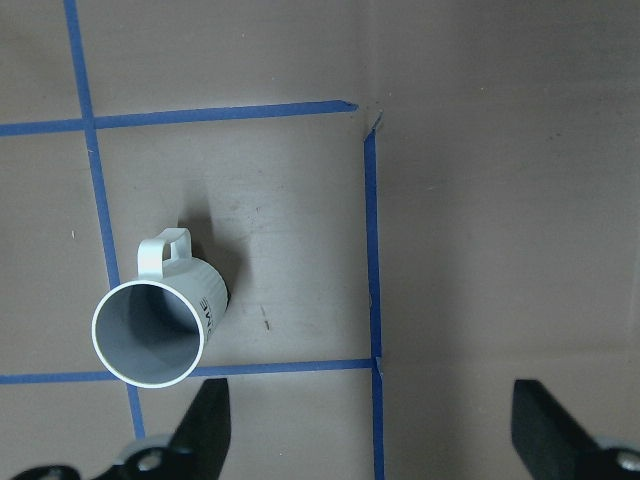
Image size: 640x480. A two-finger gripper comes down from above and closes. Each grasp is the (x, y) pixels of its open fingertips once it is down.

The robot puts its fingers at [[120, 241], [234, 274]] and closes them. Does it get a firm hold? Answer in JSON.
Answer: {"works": false, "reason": "slips"}

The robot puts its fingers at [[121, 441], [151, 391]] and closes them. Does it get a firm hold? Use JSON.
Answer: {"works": false, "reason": "misses"}

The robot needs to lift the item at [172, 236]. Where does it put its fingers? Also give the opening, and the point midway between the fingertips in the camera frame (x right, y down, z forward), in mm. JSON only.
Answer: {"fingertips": [[109, 287], [222, 319]], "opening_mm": 90, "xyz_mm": [-126, 50, 364]}

